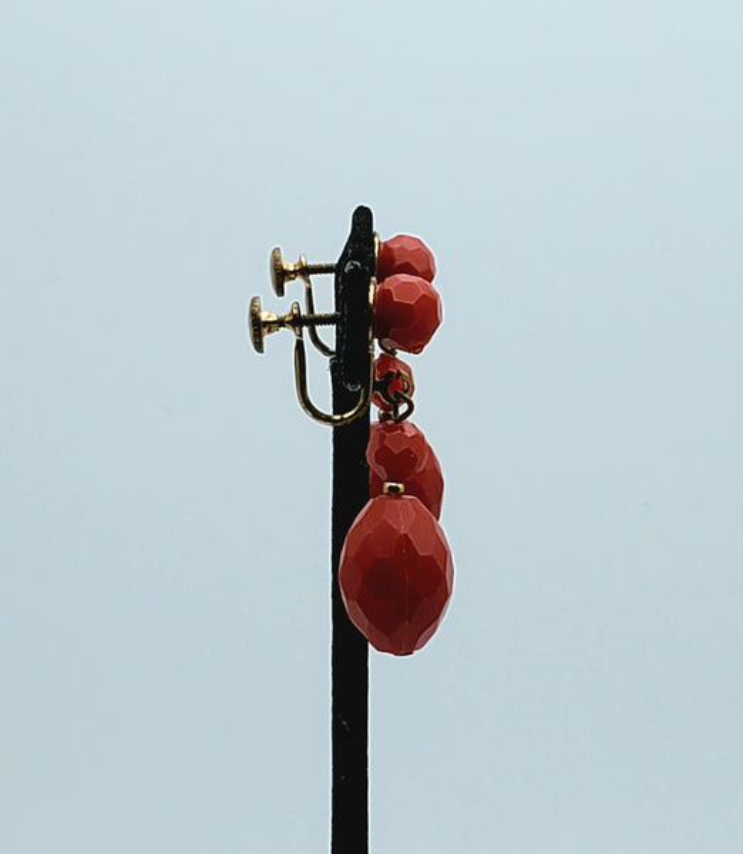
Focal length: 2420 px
(1) Is the breadth of the gold tone metal hardware near x=301, y=356 smaller than 0.03 m?
Solution: yes
(2) Does the curved gold wire near x=303, y=379 have a width larger than 0.02 m?
Solution: no
(3) The red faceted bead near x=396, y=574 — how wide is it in reality (m)? Tell me briefly.
Solution: The red faceted bead near x=396, y=574 is approximately 0.012 m in width.
